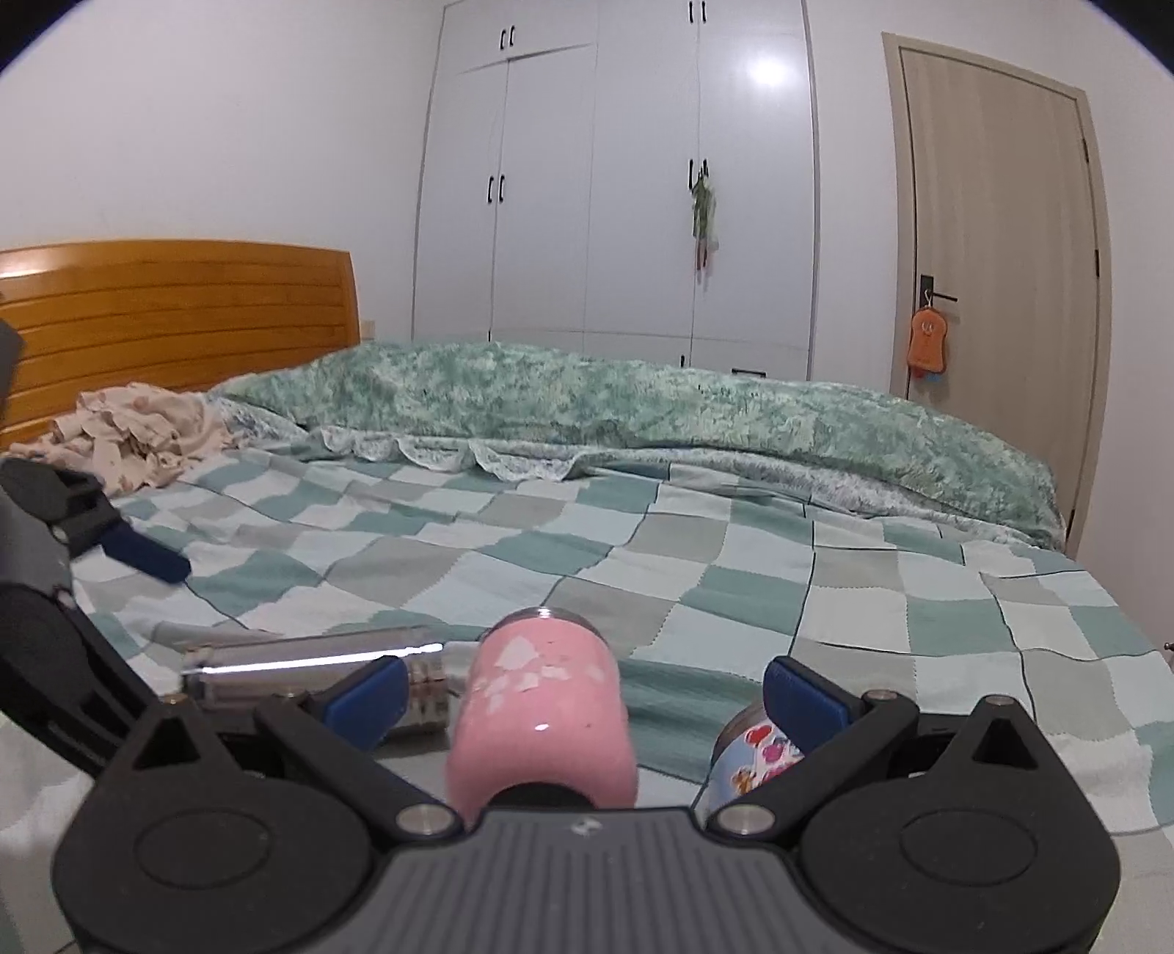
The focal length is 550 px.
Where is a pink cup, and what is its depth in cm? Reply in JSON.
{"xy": [542, 719], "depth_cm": 19.8}
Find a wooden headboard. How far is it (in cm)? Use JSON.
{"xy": [176, 308], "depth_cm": 113.3}
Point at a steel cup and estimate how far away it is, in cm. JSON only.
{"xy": [315, 663], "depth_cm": 25.4}
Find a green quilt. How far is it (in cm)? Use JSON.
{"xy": [662, 411], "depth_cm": 81.2}
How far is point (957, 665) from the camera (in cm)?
32.9
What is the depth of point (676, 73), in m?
1.512
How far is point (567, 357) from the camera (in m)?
1.034
